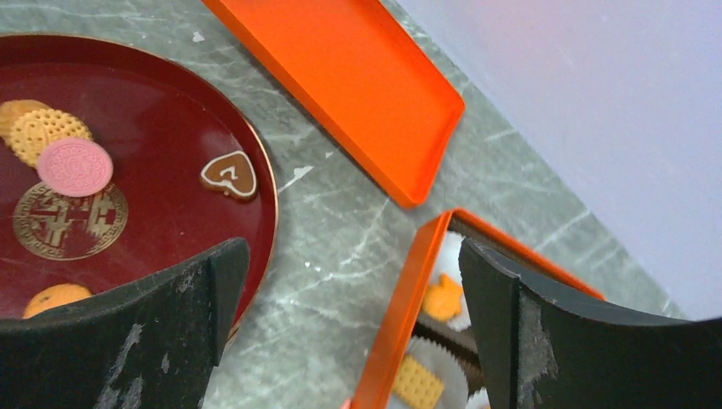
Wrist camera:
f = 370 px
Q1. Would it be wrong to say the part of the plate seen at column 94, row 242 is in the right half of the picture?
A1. yes

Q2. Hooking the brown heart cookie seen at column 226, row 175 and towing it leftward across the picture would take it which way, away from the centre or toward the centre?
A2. away from the centre

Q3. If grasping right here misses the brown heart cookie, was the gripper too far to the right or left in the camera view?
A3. right

